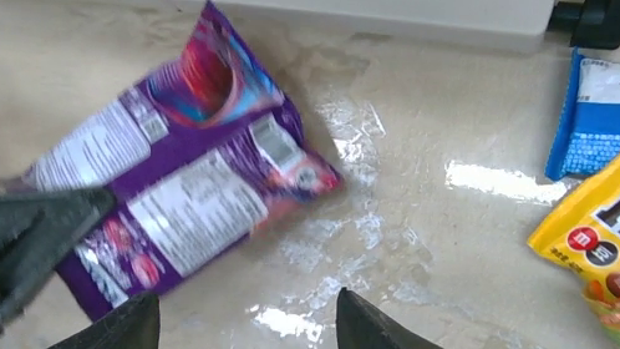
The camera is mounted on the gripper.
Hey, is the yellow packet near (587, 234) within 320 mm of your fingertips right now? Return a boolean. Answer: True
